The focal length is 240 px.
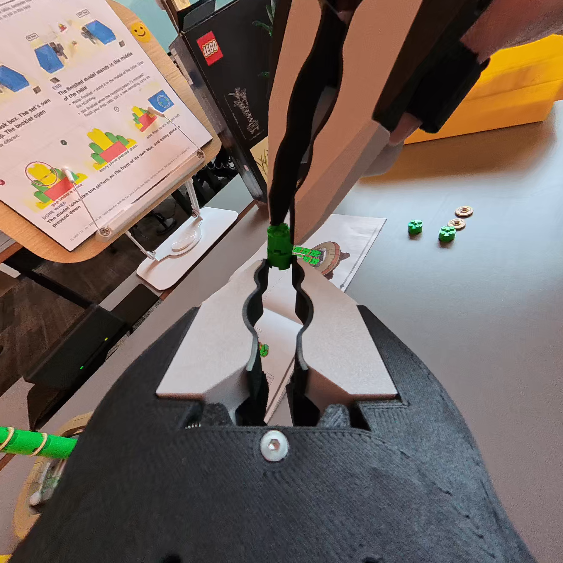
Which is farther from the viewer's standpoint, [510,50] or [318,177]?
[510,50]

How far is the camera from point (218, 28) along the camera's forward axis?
288 mm

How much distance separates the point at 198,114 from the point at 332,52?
0.384m

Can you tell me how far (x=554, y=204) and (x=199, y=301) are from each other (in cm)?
45.5

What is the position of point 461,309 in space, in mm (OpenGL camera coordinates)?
(170, -26, -223)

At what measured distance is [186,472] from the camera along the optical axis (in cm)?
4.6

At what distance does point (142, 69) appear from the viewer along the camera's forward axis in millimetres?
352

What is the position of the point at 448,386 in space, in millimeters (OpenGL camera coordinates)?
(135, -85, -191)

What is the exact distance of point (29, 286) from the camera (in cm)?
302.6

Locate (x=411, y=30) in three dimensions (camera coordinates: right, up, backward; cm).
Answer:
(4.0, 7.7, -7.3)

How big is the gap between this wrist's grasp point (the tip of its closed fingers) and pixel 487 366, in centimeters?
18.9

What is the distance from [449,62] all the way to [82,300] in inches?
82.47

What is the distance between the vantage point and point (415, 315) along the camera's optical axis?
0.775 feet

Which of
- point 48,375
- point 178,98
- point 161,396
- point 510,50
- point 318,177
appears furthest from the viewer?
point 178,98

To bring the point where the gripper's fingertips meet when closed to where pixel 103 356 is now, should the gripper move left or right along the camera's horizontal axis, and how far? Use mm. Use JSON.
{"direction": "left", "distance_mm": 300}

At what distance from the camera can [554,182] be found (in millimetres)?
266

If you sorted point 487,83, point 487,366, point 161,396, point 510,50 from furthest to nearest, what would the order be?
point 487,83, point 510,50, point 487,366, point 161,396

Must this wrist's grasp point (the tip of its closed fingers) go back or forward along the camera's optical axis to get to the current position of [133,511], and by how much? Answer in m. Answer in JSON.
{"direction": "back", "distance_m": 0.111}

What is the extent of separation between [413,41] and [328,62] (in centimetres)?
4.4

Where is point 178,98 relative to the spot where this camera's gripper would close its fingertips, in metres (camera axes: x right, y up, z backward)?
(-0.166, 0.281, -0.229)

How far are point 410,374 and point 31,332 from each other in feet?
10.495

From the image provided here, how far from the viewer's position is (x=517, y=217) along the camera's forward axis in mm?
258

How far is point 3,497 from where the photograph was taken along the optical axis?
292mm

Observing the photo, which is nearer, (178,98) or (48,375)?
(48,375)

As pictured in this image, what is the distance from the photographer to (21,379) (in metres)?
0.440

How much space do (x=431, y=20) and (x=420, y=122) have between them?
0.036 metres
